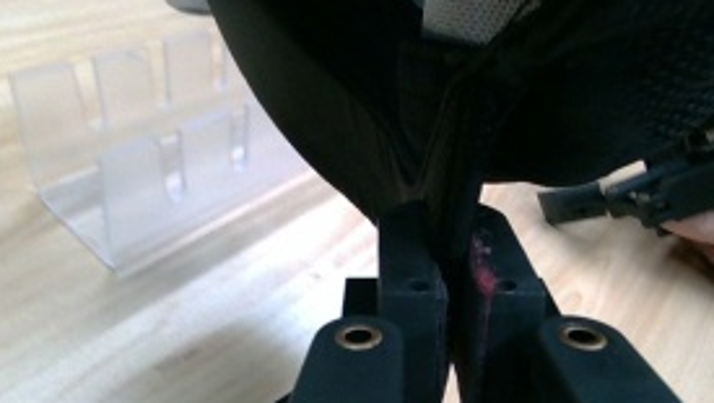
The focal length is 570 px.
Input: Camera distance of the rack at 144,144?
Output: Its depth is about 240mm.
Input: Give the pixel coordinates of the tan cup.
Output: I don't see any tan cup in this image.
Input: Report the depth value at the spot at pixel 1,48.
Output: Estimated at 374mm.
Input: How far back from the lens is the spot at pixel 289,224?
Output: About 315mm.
